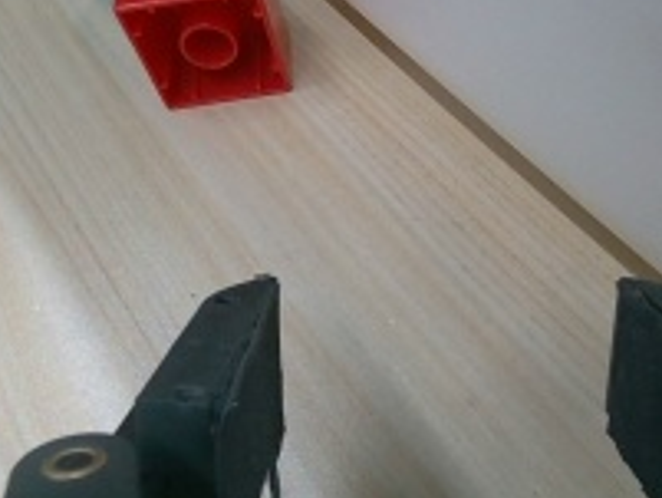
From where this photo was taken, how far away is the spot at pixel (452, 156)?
approx. 160 millimeters
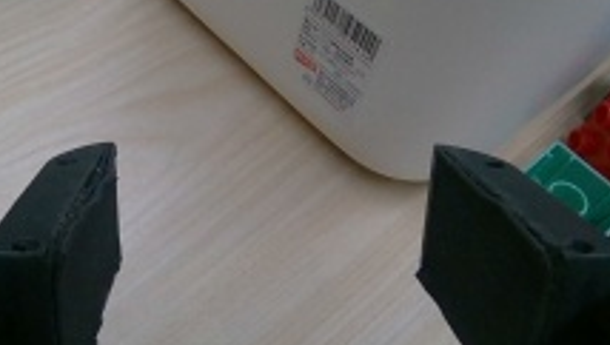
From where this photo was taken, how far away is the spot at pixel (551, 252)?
approx. 77 millimeters
